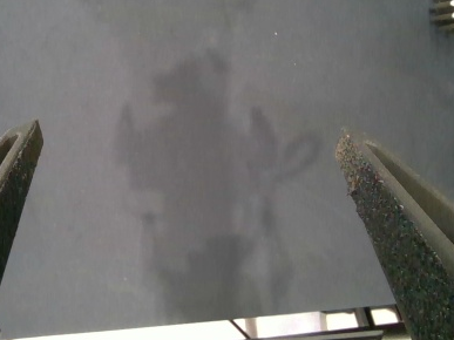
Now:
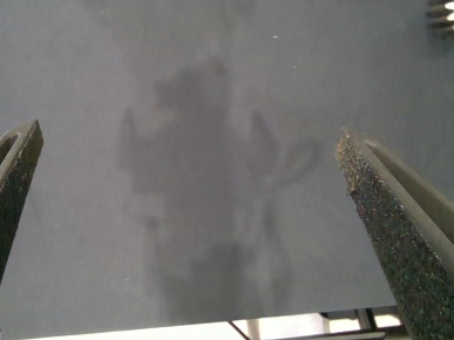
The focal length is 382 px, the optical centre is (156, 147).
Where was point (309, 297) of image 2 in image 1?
[308, 295]
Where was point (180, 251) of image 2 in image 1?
[178, 250]
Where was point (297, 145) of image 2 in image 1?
[297, 144]
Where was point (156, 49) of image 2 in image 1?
[154, 46]
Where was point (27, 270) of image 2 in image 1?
[24, 268]
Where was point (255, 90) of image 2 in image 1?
[254, 88]
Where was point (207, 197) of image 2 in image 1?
[205, 196]
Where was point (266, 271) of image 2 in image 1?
[265, 270]
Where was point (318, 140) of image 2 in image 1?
[318, 138]
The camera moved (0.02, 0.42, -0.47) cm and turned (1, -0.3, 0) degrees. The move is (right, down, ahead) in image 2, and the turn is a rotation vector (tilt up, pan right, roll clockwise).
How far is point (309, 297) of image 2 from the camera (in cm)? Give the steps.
Same point in image 1: (308, 295)
Lens distortion: small
With the camera's turn undone = (308, 295) rotated by (-1, 0.3, 0) degrees = (311, 303)
Parallax in y = 303 - 297 = 6 px, too small to triangulate
Depth by eye ~ 34.5 cm
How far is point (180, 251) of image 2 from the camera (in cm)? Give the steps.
Same point in image 1: (178, 250)
Lens distortion: small
With the camera's turn undone = (178, 250) rotated by (-1, 0.3, 0) degrees = (180, 257)
Parallax in y = 257 - 251 = 6 px, too small to triangulate
Depth by eye ~ 34.8 cm
